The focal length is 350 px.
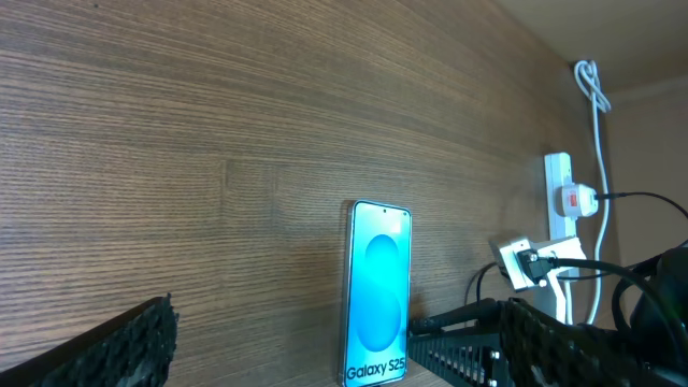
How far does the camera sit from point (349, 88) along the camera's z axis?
30.0 cm

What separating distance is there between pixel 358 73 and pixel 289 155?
109 mm

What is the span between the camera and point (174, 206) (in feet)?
0.661

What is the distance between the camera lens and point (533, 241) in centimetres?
50.8

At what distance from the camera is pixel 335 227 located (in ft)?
0.903

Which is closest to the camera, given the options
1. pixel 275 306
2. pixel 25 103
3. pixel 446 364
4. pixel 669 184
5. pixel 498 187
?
pixel 25 103

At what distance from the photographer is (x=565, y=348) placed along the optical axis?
0.072m

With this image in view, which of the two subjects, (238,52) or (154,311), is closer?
(154,311)

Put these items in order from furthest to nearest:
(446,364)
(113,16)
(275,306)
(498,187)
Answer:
(498,187) > (446,364) > (275,306) > (113,16)

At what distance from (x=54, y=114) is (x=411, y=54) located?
1.001 ft

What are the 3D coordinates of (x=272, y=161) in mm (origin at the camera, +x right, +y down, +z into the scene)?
(-50, -23, 245)

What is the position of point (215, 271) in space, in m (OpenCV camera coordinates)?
(-0.079, 0.047, 0.212)

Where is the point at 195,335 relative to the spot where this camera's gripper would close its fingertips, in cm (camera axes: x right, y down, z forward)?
(-8.6, 4.8, 10.6)

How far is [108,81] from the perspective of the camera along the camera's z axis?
0.186 meters

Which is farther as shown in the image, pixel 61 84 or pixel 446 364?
pixel 446 364

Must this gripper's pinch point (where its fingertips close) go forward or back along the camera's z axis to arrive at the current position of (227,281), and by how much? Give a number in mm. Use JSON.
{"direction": "forward", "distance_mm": 121}

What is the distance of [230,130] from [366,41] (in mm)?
165

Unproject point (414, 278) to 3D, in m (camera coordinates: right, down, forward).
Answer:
(0.066, 0.080, 0.329)

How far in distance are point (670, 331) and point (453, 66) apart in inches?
12.48

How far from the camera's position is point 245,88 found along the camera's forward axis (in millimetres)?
238

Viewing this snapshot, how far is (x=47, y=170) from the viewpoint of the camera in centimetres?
16.6

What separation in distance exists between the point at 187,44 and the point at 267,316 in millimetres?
181

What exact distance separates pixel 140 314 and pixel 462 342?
0.242 metres

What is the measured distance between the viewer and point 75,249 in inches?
6.69

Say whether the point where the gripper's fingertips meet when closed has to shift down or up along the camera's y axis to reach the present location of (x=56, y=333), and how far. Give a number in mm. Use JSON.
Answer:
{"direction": "down", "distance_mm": 32}

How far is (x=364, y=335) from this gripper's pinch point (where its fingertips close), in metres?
0.195

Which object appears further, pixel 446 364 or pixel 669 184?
pixel 669 184
